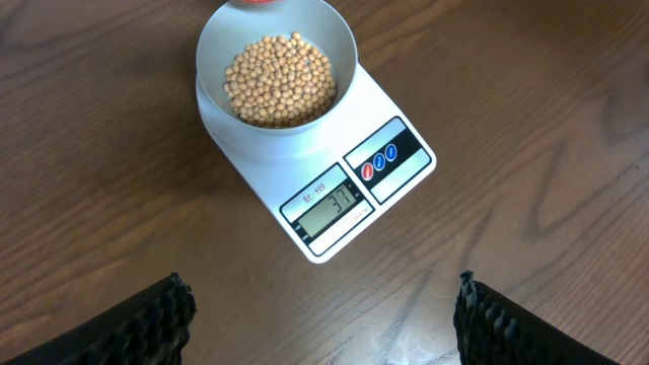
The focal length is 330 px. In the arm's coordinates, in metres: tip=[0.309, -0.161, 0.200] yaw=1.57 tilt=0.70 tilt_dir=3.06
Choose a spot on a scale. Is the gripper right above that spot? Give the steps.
Scale: pixel (330, 170)
Going straight down, the gripper lands at: (311, 274)
Offset right in the image ~ 0.015 m
Offset up in the image ~ 0.090 m
Image right, in the arm's axes = (cos(yaw), sin(yaw)) = (cos(1.57), sin(1.57)) = (0.001, 1.000)
Image up, in the arm's axes = (-sin(yaw), cos(yaw)) = (-1.000, 0.001)
Move = offset right * image right + offset up * image up = 0.015 * (0.001, 1.000) + 0.090 * (-1.000, 0.001) = (-0.090, 0.015) m
Target = tip + move = (0.309, -0.161) + (-0.090, 0.015) = (0.219, -0.146) m
Length of the move = sqrt((-0.090)**2 + 0.015**2) = 0.091 m
Lined up (within 0.02 m)? 0.091 >= 0.02, so no
